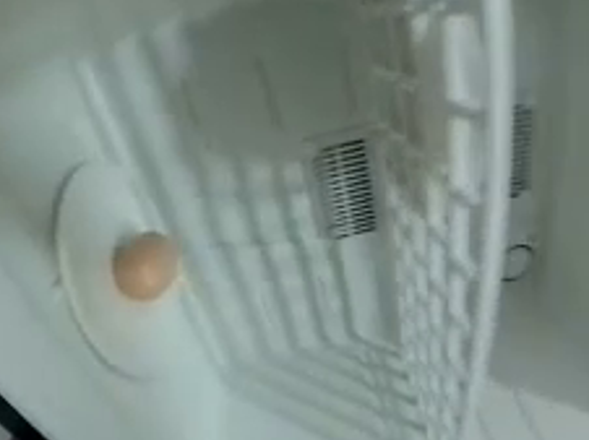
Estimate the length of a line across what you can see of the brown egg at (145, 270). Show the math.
Physical size ≈ 4.9 cm
Edge pixels: (145, 233), (145, 303)
Size in pixels = 303 − 233 = 70 px
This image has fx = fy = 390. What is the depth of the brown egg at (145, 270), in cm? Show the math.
Distance = focal length × physical size / size in pixels = 390 × 4.9 / 70 = 27.3 cm
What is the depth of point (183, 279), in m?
0.370
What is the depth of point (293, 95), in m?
0.275
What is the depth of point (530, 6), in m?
0.228
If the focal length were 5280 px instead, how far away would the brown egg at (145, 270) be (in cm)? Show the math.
Distance = focal length × physical size / size in pixels = 5280 × 4.9 / 70 = 369.6 cm
